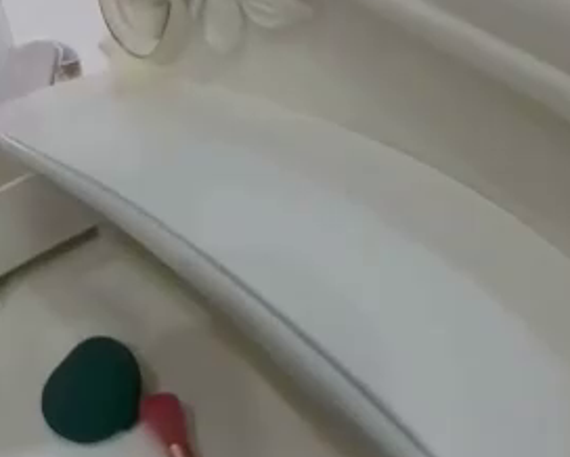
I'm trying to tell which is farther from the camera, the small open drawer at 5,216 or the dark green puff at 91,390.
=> small open drawer
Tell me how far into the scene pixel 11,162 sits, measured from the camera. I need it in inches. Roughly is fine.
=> 10
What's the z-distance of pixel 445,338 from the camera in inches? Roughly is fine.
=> 3
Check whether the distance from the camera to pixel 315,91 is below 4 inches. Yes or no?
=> No.
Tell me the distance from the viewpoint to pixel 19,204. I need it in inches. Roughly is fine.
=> 6
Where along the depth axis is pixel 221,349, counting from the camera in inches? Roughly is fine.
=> 6
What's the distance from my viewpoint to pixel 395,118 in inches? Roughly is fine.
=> 6
